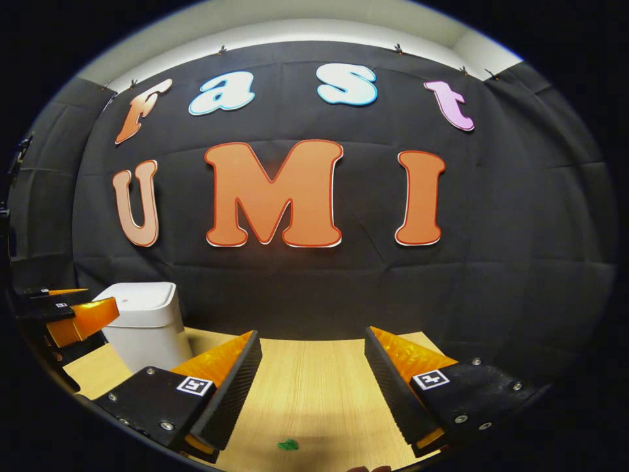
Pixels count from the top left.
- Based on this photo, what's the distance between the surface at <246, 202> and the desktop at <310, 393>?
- 20.8 in.
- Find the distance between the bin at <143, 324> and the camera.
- 10.3 in.
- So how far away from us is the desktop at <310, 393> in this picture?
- 13.4 in.
